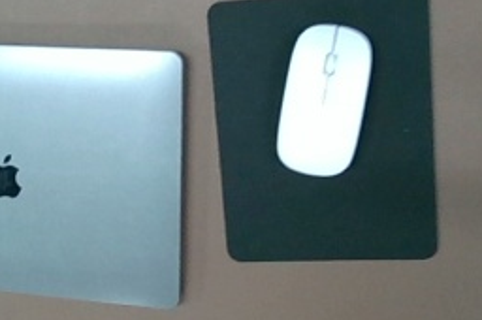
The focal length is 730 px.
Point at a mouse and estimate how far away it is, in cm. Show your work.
Location: (324, 102)
Opposite edges: (312, 176), (337, 25)
Span in pixels = √((337 − 312)² + (176 − 25)²) = 153 px
True span ≈ 11.4 cm
Distance from the camera = focal length × true span ÷ span in pixels = 730 × 11.4 ÷ 153 = 54.4 cm
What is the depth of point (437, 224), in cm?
55.5
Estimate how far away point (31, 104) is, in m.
0.591
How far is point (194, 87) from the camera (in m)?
0.572
